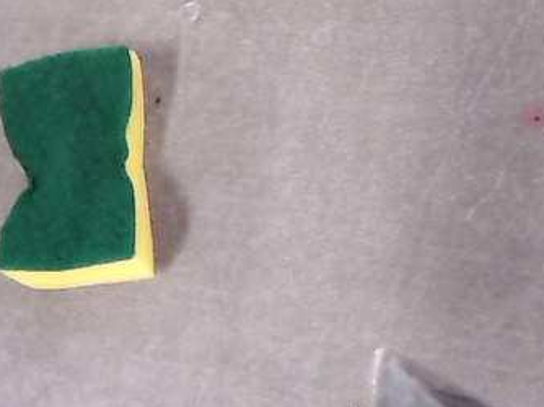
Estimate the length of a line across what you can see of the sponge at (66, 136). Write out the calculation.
Real size ≈ 10.2 cm
Endpoints: (61, 54), (76, 285)
Size in pixels = √((76 − 61)² + (285 − 54)²) = 231 px
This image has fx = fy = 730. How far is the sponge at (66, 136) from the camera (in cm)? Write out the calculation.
Distance = focal length × real size ÷ size in pixels = 730 × 10.2 ÷ 231 = 32.2 cm
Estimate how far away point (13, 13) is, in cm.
38.8
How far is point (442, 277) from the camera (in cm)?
28.3
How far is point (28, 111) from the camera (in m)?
0.328
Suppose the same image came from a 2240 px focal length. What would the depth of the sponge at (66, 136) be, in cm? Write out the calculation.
Distance = focal length × real size ÷ size in pixels = 2240 × 10.2 ÷ 231 = 98.9 cm
